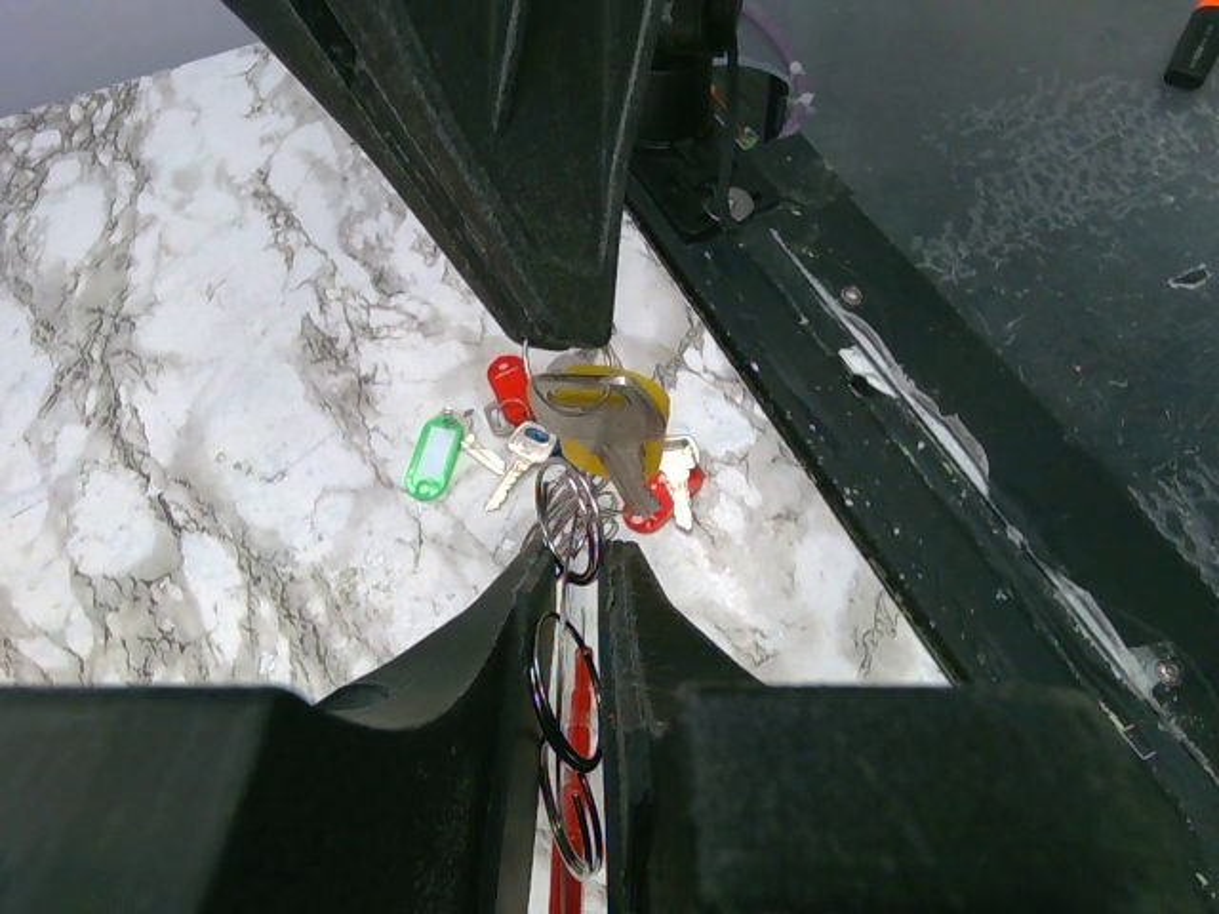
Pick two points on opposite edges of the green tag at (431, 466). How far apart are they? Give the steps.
Physical size ~ 4.9 cm
Edges: (420, 499), (450, 415)
Size in pixels = sqrt((450 - 420)**2 + (499 - 415)**2) = 89 px
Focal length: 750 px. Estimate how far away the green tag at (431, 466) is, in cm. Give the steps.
Depth = focal length * physical size / size in pixels = 750 * 4.9 / 89 = 41.3 cm
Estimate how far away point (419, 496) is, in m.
0.380
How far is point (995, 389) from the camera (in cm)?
39.7
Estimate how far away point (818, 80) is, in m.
0.526
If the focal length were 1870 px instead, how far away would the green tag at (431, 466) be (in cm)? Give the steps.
Depth = focal length * physical size / size in pixels = 1870 * 4.9 / 89 = 103.0 cm
